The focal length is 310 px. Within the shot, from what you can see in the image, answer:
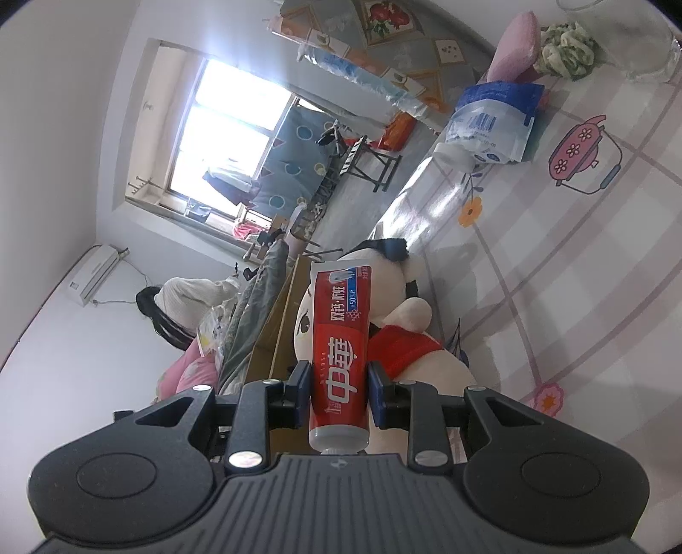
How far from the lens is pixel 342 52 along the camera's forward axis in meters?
0.558

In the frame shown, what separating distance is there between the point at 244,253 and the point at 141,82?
2.198 metres

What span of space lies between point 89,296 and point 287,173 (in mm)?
2827

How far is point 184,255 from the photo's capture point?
10.246 ft

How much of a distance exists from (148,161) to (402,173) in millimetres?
3382

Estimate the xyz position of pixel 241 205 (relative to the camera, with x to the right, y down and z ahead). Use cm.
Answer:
(-119.8, -104.6, 372.1)

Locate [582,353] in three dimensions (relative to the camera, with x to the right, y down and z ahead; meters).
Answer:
(0.129, 0.034, 0.131)

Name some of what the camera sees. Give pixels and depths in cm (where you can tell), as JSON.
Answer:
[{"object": "person", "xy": [188, 298]}, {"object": "checked pink cloth", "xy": [574, 277], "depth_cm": 15.3}, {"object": "red toothpaste tube", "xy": [341, 341], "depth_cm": 12.2}, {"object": "blue refill pouch", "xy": [493, 124], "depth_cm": 22.9}]

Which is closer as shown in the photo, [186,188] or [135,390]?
[135,390]

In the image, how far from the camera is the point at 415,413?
76 mm

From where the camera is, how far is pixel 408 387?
93 mm

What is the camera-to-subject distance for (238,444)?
0.200ft

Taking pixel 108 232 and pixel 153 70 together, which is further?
pixel 108 232

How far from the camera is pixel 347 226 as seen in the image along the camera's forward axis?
8.389 ft

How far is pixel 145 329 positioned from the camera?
9.291ft

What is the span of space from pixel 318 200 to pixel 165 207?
1.986 m

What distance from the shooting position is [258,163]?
367.9 cm
